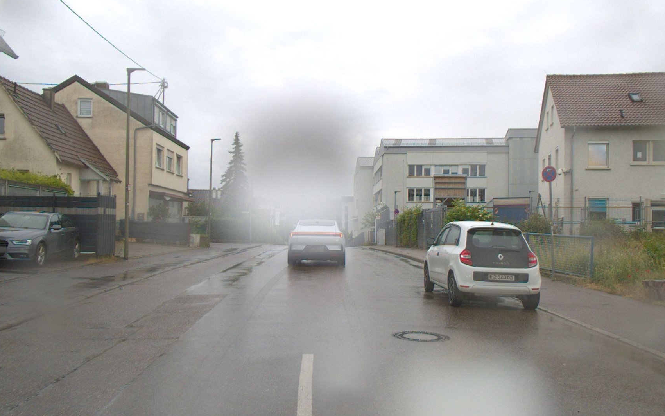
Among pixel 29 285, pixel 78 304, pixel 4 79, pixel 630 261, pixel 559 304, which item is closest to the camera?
pixel 78 304

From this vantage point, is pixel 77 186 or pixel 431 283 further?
pixel 77 186

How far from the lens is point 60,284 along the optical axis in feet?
45.1

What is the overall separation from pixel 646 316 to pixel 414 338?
4600 millimetres

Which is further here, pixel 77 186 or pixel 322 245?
pixel 77 186

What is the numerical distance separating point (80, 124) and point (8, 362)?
33.9m

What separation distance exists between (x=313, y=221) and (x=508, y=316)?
1072cm

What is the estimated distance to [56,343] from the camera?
7914mm

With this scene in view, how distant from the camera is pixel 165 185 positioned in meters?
41.3

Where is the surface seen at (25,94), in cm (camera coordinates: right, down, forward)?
(-1554, -549, 3226)

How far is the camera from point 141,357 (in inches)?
275

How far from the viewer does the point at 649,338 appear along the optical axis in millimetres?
8559

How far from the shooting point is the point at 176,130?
46478 mm

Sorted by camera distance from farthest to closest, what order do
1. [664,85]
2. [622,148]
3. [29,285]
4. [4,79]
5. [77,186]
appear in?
1. [664,85]
2. [622,148]
3. [77,186]
4. [4,79]
5. [29,285]

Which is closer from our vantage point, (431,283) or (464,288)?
(464,288)

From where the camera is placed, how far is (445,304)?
11708 millimetres

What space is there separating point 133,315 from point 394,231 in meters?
44.2

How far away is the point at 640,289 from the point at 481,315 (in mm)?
4187

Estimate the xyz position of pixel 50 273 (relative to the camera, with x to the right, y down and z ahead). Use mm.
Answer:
(-6949, 1535, 15641)

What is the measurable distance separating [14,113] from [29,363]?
88.2 ft

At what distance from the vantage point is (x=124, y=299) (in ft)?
39.3

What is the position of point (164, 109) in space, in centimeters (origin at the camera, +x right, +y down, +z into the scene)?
(-1114, -619, 4198)

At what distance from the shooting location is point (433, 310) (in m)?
11.1
